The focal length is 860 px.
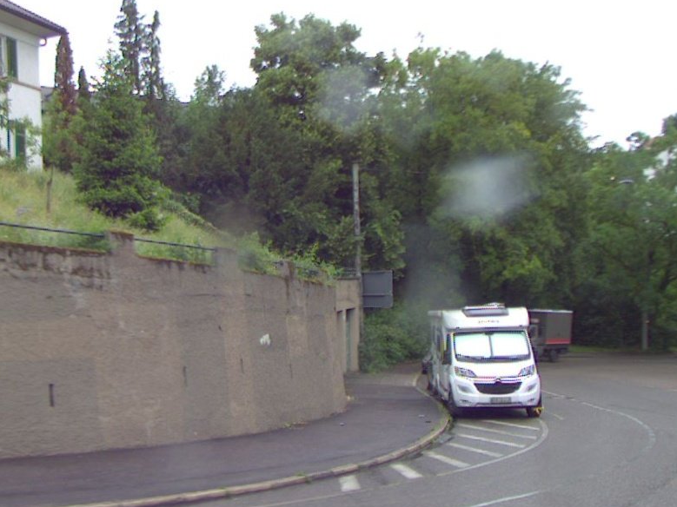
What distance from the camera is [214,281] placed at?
51.1 ft

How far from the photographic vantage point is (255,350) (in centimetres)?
1674

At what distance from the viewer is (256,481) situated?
10463mm

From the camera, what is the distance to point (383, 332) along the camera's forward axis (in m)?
43.9

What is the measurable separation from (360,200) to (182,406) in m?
33.1

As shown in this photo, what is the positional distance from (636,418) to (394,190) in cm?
3920

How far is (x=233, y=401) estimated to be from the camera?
1562cm

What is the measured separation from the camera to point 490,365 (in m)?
21.3

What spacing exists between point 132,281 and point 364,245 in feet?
112

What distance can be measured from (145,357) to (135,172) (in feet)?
27.6

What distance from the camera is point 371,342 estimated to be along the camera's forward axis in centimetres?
4110

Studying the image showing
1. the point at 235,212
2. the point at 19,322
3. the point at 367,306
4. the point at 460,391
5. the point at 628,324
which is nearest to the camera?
the point at 19,322

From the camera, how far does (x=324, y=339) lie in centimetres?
2153

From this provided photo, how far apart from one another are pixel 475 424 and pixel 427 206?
34020 mm

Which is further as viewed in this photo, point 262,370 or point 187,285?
point 262,370

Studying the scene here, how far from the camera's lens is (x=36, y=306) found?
464 inches

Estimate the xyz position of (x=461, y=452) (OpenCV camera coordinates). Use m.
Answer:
(1.83, 2.94, 13.46)

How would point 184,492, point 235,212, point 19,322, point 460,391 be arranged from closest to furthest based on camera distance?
point 184,492 < point 19,322 < point 460,391 < point 235,212

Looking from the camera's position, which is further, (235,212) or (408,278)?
(408,278)

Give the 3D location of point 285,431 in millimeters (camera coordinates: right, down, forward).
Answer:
(-931, 3016, 15049)

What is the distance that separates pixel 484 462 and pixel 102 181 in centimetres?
1210

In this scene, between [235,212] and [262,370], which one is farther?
[235,212]

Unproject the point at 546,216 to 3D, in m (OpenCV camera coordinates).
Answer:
(12.10, -1.97, 55.19)
